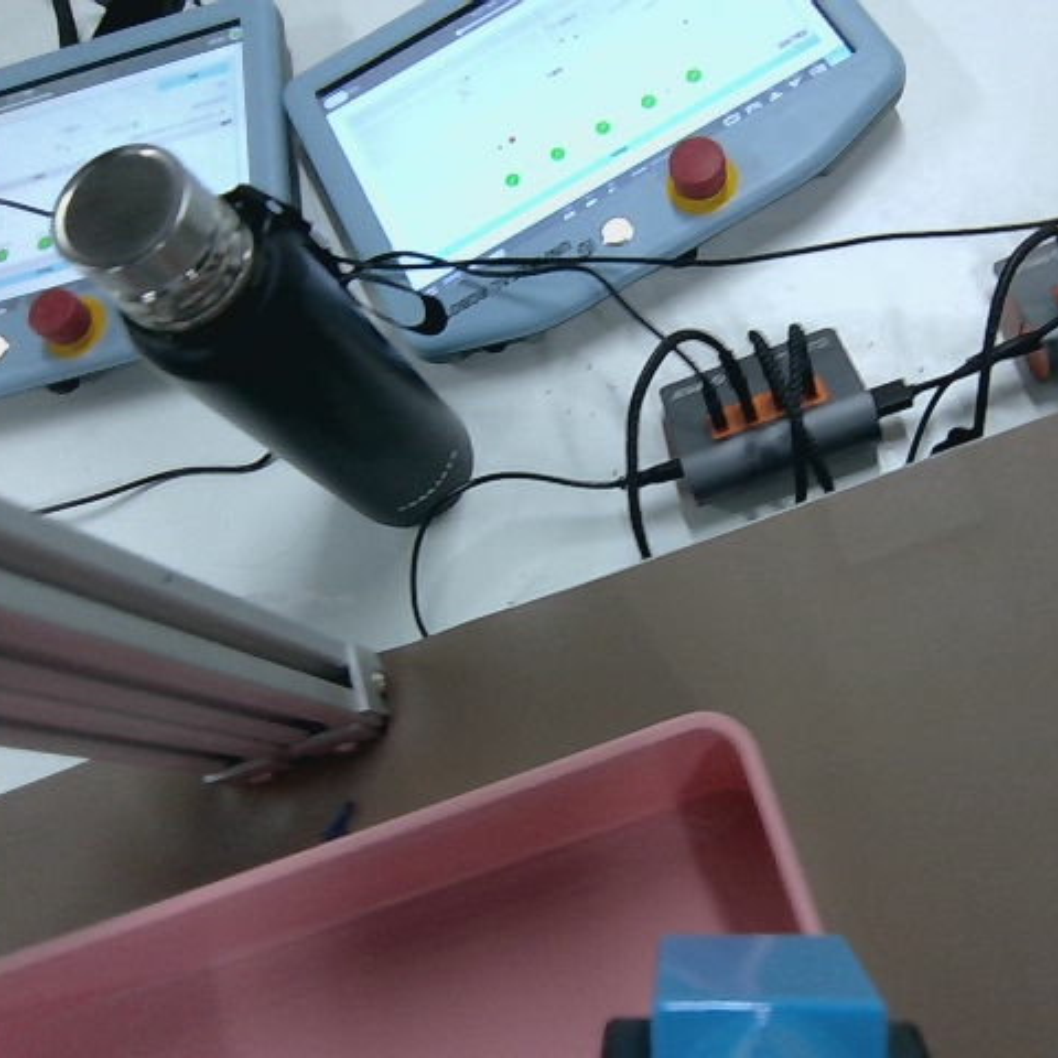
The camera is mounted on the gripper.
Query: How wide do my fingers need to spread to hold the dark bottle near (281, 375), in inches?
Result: Around 2.8 in across.
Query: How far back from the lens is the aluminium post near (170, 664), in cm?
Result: It's 26.3 cm away.
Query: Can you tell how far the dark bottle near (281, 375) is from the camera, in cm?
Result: It's about 38.1 cm away.
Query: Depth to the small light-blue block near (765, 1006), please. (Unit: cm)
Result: The small light-blue block near (765, 1006) sits about 14.5 cm away.
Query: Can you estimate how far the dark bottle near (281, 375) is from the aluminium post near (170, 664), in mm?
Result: Roughly 151 mm.
